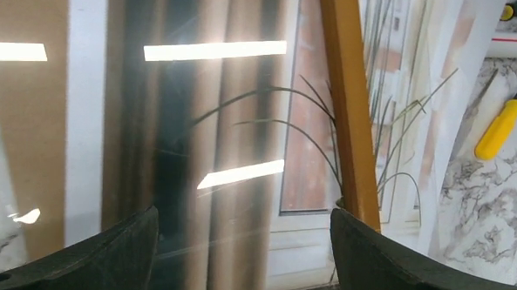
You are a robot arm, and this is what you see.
The approach-axis offset between the TCP and the yellow-handled screwdriver is 18.7 cm.
To line the gripper up with the yellow-handled screwdriver, it needs to move 26.5 cm right.
To line up with the white pipe at (506, 44), the gripper must shift right.
The picture puts the white pipe at (506, 44) at a depth of 34.4 cm.
